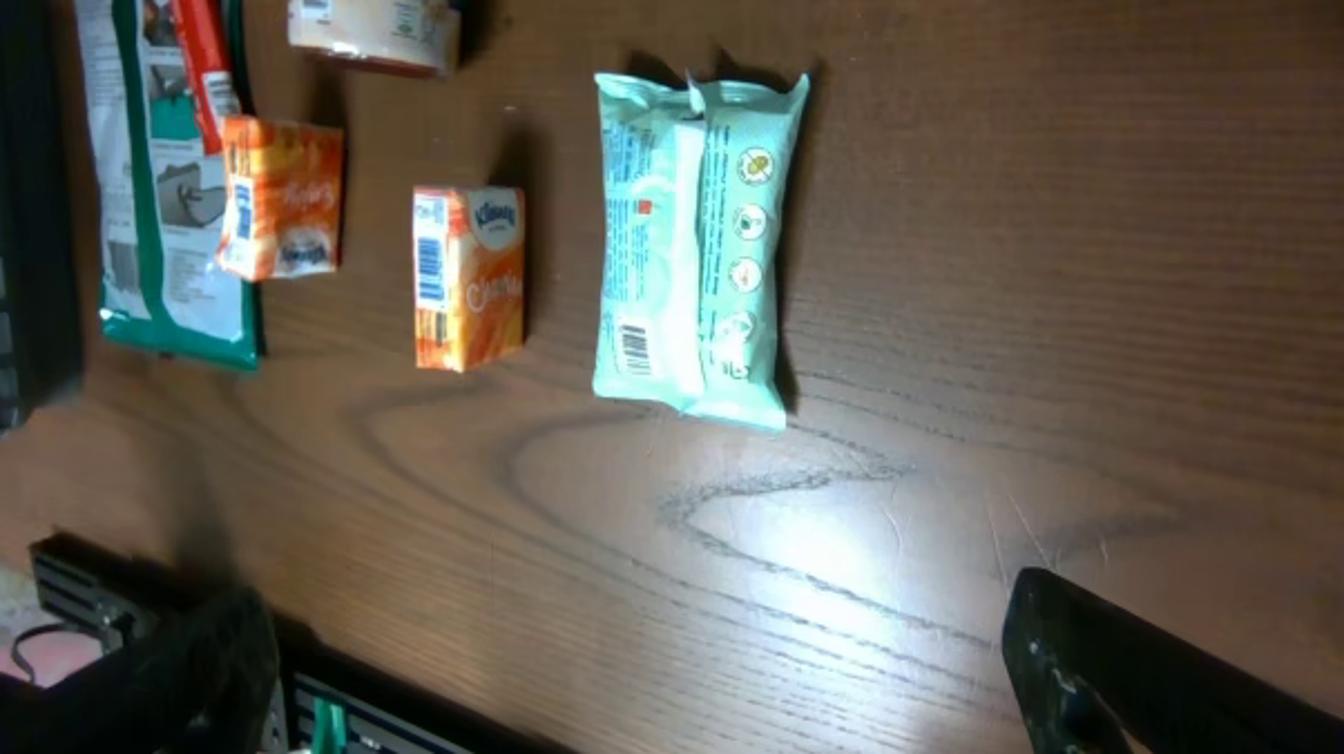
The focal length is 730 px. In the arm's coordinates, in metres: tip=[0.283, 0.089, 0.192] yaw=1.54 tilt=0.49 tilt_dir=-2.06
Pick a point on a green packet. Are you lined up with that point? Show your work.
Green packet: at (699, 141)
Spot straight below the gripper: (860, 364)
Error right in the picture ≈ -0.056 m
Error up in the picture ≈ 0.080 m
Picture right, in the arm's axes = (cos(yaw), sin(yaw)) = (cos(1.54), sin(1.54)) = (0.031, 1.000)
Picture up, in the arm's axes = (-sin(yaw), cos(yaw)) = (-1.000, 0.031)
Move = error right × picture right + error up × picture up = -0.056 × (0.031, 1.000) + 0.080 × (-1.000, 0.031) = (-0.082, -0.054) m
Goal = tip + move = (0.283, 0.089) + (-0.082, -0.054) = (0.201, 0.035) m
Length of the move = √((-0.082)² + (-0.054)²) = 0.098 m
Lined up (within 0.02 m)? 0.098 ≥ 0.02, so no
